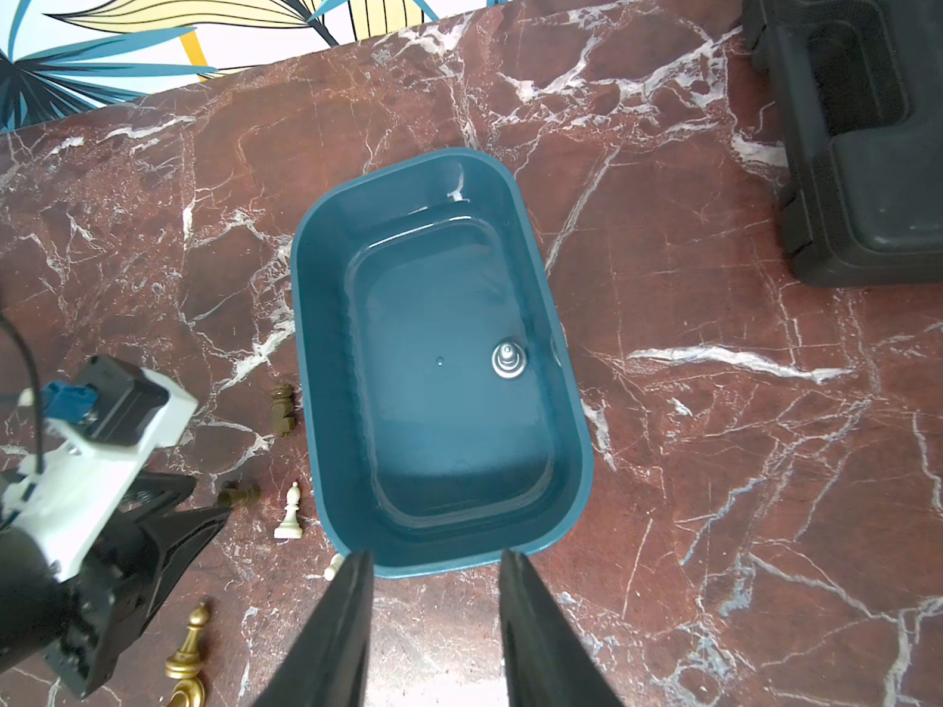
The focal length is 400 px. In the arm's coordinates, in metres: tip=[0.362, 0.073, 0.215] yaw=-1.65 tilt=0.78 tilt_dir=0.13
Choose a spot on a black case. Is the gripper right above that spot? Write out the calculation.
Black case: pixel (890, 70)
Going straight down, the gripper lands at: (490, 508)
Gap right in the picture ≈ 0.246 m
Gap up in the picture ≈ 0.236 m
Picture right, in the arm's axes = (cos(yaw), sin(yaw)) = (cos(-1.65), sin(-1.65)) = (-0.079, -0.997)
Picture up, in the arm's axes = (-sin(yaw), cos(yaw)) = (0.997, -0.079)
Move = gap right · picture right + gap up · picture up = 0.246 · (-0.079, -0.997) + 0.236 · (0.997, -0.079) = (0.216, -0.264) m
Target = tip + move = (0.362, 0.073) + (0.216, -0.264) = (0.578, -0.191) m
Length of the move = √(0.216² + (-0.264)²) = 0.341 m
Lined up (within 0.02 m)? 0.341 ≥ 0.02, so no
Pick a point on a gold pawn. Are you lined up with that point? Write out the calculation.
Gold pawn: pixel (182, 666)
Going straight down, the gripper lands at: (490, 508)
Gap right in the picture ≈ -0.231 m
Gap up in the picture ≈ -0.110 m
Picture right, in the arm's axes = (cos(yaw), sin(yaw)) = (cos(-1.65), sin(-1.65)) = (-0.079, -0.997)
Picture up, in the arm's axes = (-sin(yaw), cos(yaw)) = (0.997, -0.079)
Move = gap right · picture right + gap up · picture up = -0.231 · (-0.079, -0.997) + (-0.110) · (0.997, -0.079) = (-0.091, 0.239) m
Target = tip + move = (0.362, 0.073) + (-0.091, 0.239) = (0.271, 0.312) m
Length of the move = √((-0.091)² + 0.239²) = 0.256 m
Lined up (within 0.02 m)? 0.256 ≥ 0.02, so no
